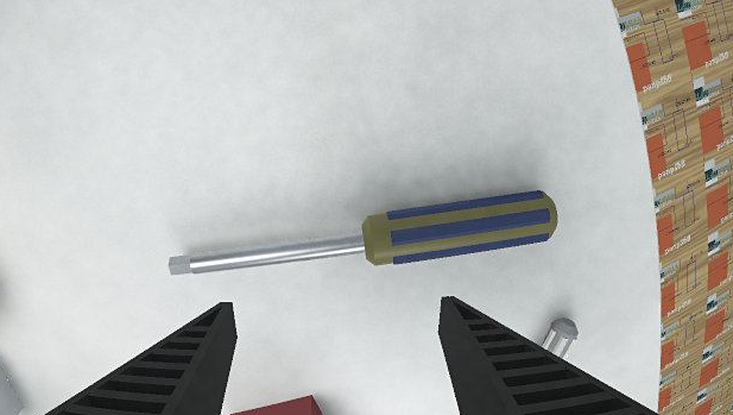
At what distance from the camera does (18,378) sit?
0.675ft

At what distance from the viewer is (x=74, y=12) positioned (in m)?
0.147

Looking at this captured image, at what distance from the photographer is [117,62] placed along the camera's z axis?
15.6 centimetres

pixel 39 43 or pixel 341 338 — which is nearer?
pixel 39 43

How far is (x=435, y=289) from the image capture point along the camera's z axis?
0.651 feet

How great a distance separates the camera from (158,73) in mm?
159

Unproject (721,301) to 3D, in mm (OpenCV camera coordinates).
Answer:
(1029, 258, 1045)

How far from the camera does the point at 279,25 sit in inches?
6.20

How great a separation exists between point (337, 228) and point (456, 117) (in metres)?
0.065

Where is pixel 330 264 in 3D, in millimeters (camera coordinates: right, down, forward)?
(-15, 24, 191)

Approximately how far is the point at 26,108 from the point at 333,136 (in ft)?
0.440

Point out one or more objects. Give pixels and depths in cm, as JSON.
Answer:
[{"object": "screwdriver", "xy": [402, 236], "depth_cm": 16.6}]

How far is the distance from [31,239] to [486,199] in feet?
0.670

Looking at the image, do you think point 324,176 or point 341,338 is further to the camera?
point 341,338

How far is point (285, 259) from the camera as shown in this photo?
0.173 metres

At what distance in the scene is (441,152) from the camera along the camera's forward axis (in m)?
0.178

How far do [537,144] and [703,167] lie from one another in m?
1.033
